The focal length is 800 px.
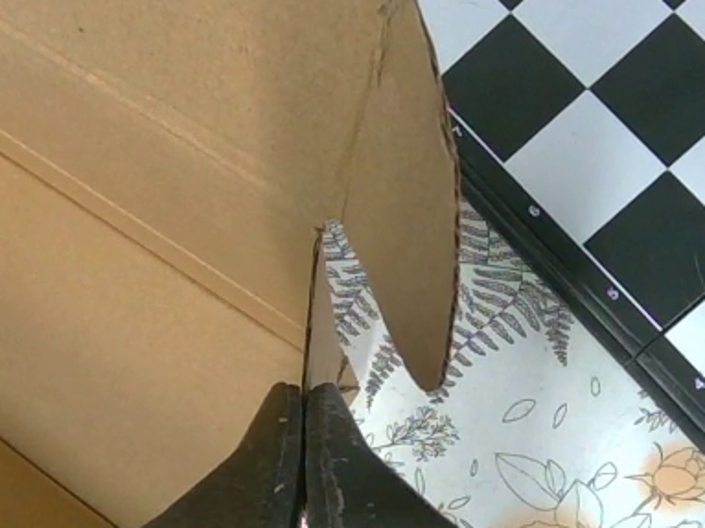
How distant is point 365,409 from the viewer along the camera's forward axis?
27.5 cm

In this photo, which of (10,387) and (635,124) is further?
(10,387)

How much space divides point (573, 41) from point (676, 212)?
63 millimetres

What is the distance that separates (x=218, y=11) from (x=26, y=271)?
20.3 centimetres

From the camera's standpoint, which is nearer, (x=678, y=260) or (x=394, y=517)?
(x=394, y=517)

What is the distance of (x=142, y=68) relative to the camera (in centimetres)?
13.8

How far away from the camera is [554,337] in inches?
10.69

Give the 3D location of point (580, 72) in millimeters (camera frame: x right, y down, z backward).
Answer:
(72, -60, -260)

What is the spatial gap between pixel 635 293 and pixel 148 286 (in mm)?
164

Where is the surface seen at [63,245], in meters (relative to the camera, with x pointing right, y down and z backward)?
(-0.107, -0.007, -0.289)

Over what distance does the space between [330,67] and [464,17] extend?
166 millimetres

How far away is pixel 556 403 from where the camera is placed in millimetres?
269

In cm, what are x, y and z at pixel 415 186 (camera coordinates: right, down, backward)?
(0.9, -1.2, -12.2)

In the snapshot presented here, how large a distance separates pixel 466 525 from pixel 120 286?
0.148 m

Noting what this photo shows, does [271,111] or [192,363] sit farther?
[192,363]

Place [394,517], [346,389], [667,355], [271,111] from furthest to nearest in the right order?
[346,389]
[667,355]
[271,111]
[394,517]

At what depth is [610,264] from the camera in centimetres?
25.2

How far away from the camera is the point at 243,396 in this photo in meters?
0.276

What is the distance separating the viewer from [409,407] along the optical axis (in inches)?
10.77

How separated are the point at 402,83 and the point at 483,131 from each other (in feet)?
0.511

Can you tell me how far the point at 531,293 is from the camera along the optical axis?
10.79 inches

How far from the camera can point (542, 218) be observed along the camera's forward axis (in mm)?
256

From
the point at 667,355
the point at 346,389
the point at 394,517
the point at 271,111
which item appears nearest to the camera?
the point at 394,517
